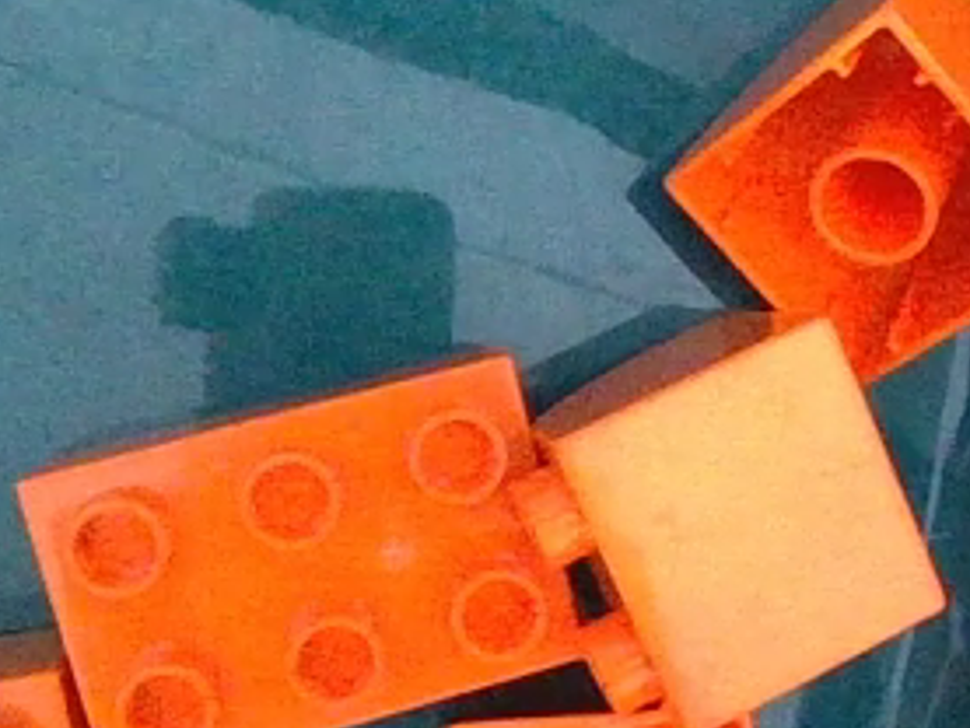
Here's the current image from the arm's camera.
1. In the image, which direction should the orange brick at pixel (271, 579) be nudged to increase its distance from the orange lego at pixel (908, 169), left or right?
Left.
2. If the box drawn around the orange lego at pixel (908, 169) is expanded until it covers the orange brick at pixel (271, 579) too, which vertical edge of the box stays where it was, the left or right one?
Right.
